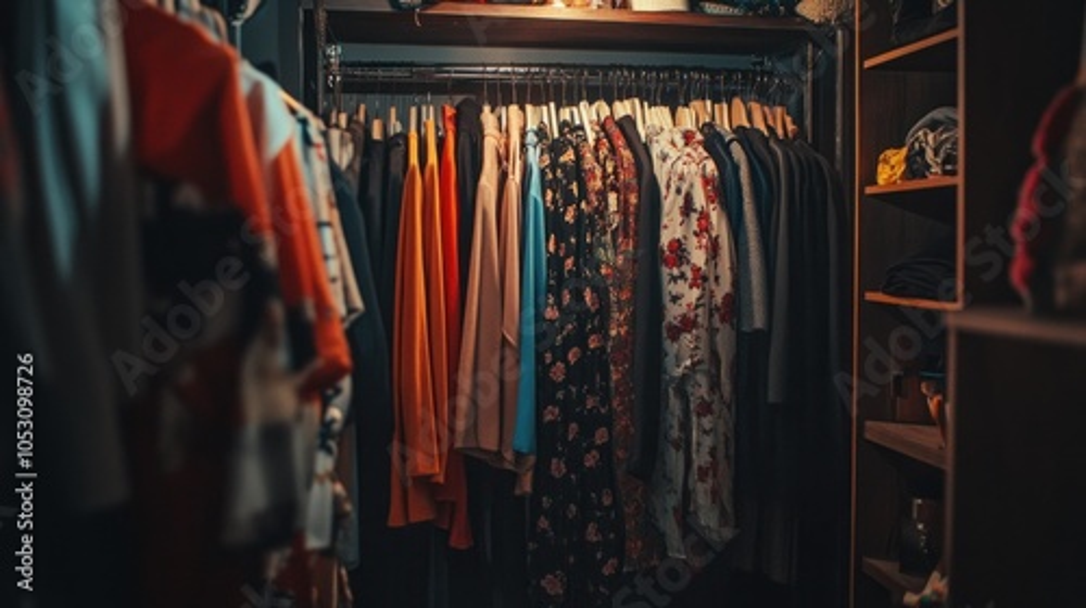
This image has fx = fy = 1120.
Say the depth of the orange fabric near column 452, row 346.
=> 273 centimeters
What's the biggest dimension of the hanging garment near column 626, row 337?
=> 112 centimeters
What depth does the camera see the closet shelf near column 919, row 55 at?
=> 255 centimeters
